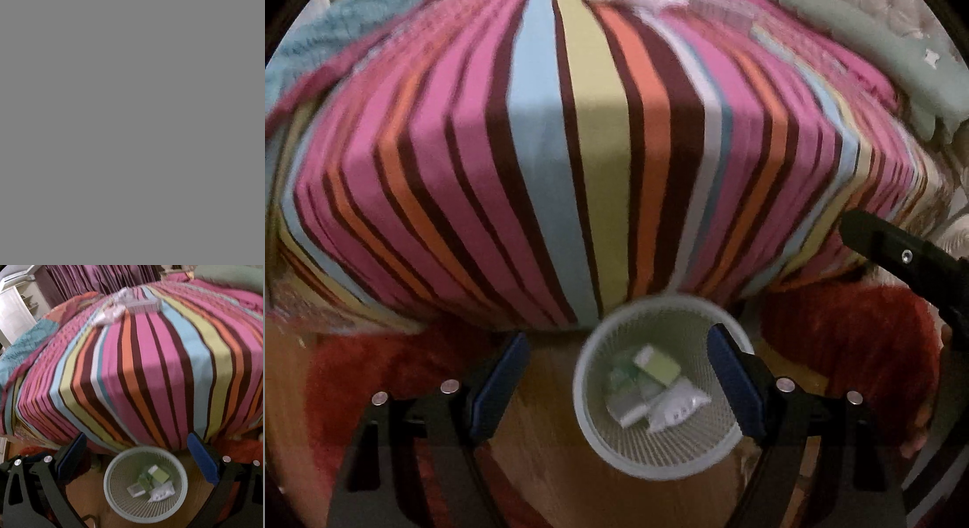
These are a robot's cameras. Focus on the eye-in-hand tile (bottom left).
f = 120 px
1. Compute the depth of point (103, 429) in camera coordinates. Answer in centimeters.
27 cm
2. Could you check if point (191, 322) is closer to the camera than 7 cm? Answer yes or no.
no
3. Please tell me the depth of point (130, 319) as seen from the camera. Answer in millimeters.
261 mm
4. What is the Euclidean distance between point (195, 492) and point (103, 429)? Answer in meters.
0.49 m
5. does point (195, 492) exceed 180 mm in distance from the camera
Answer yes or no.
yes
